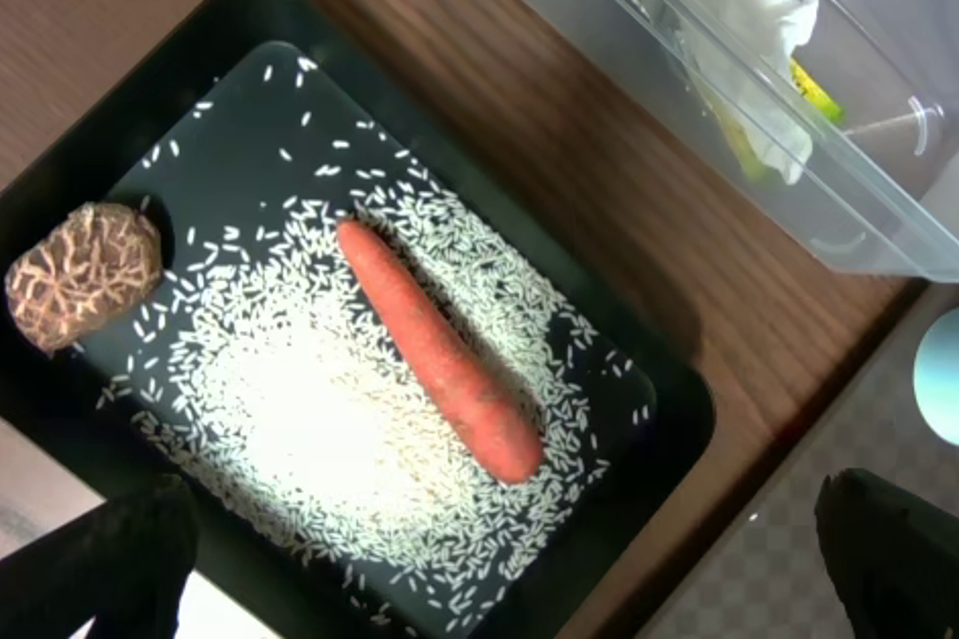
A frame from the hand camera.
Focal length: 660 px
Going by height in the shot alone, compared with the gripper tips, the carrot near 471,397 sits higher.
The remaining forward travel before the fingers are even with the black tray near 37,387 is 14.7 centimetres.
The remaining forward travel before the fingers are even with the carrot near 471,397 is 15.5 centimetres.
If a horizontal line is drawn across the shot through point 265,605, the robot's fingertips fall above it.
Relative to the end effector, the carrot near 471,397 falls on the left.
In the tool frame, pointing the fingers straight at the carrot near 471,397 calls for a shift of 1.5 centimetres to the left and 9.6 centimetres down.
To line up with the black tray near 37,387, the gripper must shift left.
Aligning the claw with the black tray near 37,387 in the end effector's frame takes 19.0 centimetres to the left and 8.6 centimetres down.
